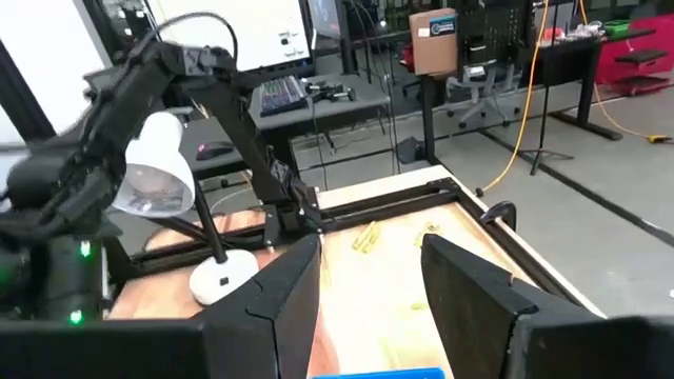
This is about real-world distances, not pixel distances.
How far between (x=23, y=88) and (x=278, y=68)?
2560 mm

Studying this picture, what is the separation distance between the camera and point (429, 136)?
2699 millimetres

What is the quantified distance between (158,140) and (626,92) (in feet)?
13.38

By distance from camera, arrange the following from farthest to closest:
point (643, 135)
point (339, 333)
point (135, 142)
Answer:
point (643, 135), point (339, 333), point (135, 142)

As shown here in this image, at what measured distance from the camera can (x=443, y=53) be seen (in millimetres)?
2116

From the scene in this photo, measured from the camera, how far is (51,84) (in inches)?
98.27

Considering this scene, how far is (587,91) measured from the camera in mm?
2752

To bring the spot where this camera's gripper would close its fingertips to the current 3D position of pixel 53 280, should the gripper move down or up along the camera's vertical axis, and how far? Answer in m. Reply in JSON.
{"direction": "down", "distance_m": 0.059}

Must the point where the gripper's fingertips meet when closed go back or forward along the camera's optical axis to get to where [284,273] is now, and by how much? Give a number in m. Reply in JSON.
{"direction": "back", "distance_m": 0.034}

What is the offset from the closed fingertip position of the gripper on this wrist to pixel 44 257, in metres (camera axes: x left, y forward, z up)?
(0.263, 0.175, -0.039)

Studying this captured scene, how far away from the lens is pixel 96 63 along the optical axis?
288.6 centimetres

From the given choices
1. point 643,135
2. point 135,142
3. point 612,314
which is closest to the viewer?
point 135,142

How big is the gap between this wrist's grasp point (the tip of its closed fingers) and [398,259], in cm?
53.6

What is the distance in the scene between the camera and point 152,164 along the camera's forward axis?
1.418 feet

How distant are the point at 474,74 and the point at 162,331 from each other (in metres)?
2.42

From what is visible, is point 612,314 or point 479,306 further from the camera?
point 612,314

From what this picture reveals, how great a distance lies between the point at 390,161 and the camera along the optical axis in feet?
9.24

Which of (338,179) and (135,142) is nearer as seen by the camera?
(135,142)

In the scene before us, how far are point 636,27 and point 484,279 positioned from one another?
326.0 centimetres

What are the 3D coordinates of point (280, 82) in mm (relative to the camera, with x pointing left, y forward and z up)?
(251, 1357, 423)

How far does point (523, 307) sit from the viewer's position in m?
0.06

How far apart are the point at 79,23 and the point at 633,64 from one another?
193.29 inches

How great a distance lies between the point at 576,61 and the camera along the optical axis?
126.08 inches

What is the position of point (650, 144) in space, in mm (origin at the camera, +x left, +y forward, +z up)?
(-2200, 2423, 316)

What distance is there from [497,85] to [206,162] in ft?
9.59

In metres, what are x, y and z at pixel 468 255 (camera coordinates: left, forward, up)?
(-0.032, 0.088, -0.017)

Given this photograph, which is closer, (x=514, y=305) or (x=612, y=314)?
(x=514, y=305)
